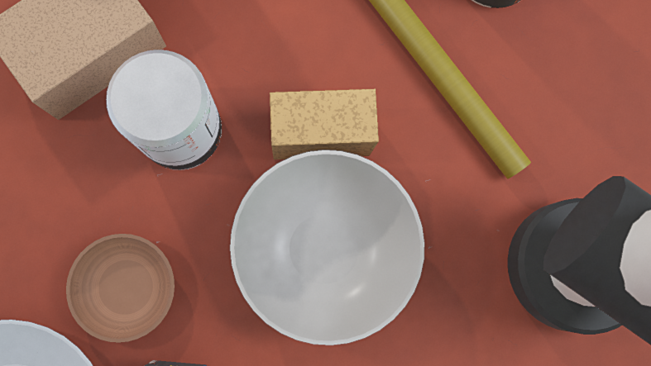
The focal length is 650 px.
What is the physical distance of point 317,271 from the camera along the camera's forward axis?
1.861 ft

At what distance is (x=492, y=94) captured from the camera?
60.3cm

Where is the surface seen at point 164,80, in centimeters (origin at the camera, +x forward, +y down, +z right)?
(47.6, -7.5, -11.8)

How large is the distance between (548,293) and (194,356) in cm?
30.1

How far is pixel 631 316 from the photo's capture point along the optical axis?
447mm

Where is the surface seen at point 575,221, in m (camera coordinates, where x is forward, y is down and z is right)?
(0.491, 0.028, 0.186)

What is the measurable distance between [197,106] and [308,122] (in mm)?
95

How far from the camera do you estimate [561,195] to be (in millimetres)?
593

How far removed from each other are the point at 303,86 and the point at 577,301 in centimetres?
29.6

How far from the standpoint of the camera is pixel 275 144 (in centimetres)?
52.1

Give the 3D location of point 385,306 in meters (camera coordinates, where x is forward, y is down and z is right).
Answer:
(0.532, 0.101, 0.048)

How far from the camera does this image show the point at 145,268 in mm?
560

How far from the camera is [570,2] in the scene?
0.62 m

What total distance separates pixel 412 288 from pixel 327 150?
0.420 ft

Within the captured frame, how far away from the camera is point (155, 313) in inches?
21.55

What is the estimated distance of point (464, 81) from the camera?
0.58 meters

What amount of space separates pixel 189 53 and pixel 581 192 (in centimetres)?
37.8

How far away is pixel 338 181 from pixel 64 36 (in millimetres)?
255
